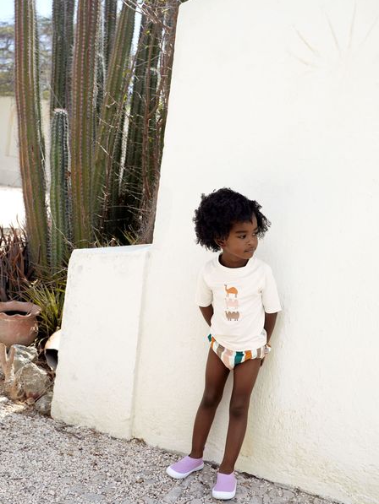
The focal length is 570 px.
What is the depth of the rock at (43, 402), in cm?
357.3
